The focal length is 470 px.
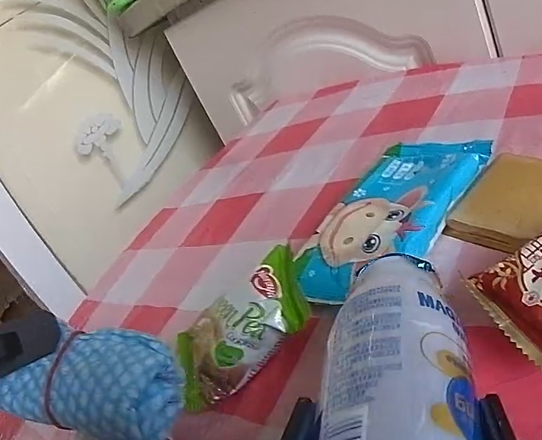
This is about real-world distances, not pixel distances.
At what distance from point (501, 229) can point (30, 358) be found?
0.201m

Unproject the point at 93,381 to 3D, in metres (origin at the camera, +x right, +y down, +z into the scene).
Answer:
(-0.067, 0.054, 0.152)

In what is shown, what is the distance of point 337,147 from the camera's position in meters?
0.351

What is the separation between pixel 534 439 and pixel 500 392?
22mm

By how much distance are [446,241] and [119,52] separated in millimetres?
585

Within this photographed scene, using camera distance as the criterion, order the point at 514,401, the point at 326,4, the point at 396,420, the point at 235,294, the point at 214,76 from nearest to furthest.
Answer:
the point at 396,420 < the point at 514,401 < the point at 235,294 < the point at 326,4 < the point at 214,76

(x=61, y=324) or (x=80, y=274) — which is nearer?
(x=61, y=324)

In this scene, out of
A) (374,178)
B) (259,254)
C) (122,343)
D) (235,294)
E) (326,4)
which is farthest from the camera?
(326,4)

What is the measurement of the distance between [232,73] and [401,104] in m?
0.276

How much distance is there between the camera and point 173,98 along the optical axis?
0.700m

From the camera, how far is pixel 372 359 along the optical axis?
10.4 cm

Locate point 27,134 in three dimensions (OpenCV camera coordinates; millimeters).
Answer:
(-328, -121, 553)

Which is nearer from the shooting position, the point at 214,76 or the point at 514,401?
the point at 514,401

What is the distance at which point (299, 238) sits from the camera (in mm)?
275

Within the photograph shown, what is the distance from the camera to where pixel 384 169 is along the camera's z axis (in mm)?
255

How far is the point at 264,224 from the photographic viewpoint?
310 millimetres

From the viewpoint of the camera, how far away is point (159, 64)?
2.222ft

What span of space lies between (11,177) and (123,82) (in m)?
0.208

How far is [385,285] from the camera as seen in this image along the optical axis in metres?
0.128

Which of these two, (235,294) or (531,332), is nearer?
(531,332)

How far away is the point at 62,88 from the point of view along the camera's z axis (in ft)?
1.927

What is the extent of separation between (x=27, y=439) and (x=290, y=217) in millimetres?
242

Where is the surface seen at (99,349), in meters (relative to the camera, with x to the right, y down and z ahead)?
(-0.066, 0.045, 0.163)
